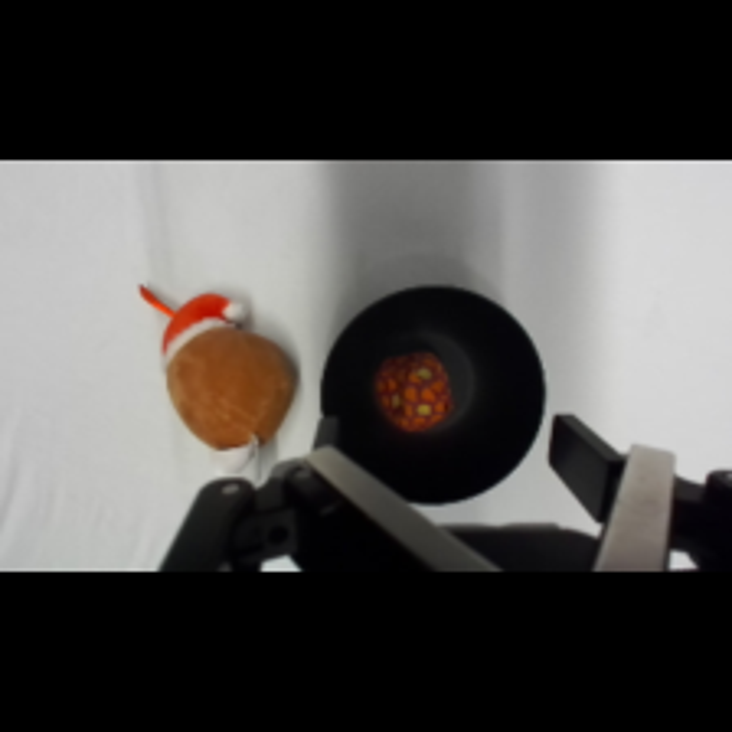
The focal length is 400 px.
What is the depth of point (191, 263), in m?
0.35
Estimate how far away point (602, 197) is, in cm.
34.2
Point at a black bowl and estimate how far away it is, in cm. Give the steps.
Pixel: (498, 374)
Edges: (349, 325), (525, 457)
Span in the image = √((525 - 349)² + (457 - 325)²) = 220 px
Real span ≈ 17.8 cm
Distance = focal length · real span / span in the image = 400 · 17.8 / 220 = 32.4 cm
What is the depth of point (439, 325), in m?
0.35
